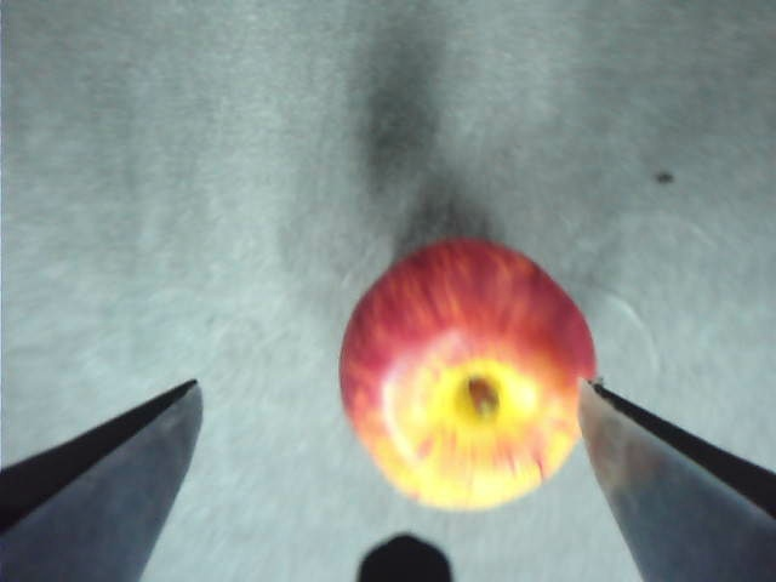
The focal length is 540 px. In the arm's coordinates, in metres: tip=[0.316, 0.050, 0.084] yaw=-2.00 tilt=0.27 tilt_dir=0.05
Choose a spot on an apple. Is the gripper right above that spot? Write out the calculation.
Apple: pixel (467, 369)
Spot straight below the gripper: (400, 386)
Gap right in the image ≈ 0.017 m
Gap up in the image ≈ 0.004 m
Image right, in the arm's axes = (cos(yaw), sin(yaw)) = (cos(-2.00), sin(-2.00)) = (-0.416, -0.909)
Image up, in the arm's axes = (-sin(yaw), cos(yaw)) = (0.909, -0.416)
Move = gap right * image right + gap up * image up = 0.017 * (-0.416, -0.909) + 0.004 * (0.909, -0.416) = (-0.003, -0.017) m
Goal = tip + move = (0.316, 0.050) + (-0.003, -0.017) = (0.313, 0.033) m
Length of the move = sqrt((-0.003)^2 + (-0.017)^2) = 0.017 m
Lined up (within 0.02 m)? 0.017 < 0.02, so yes
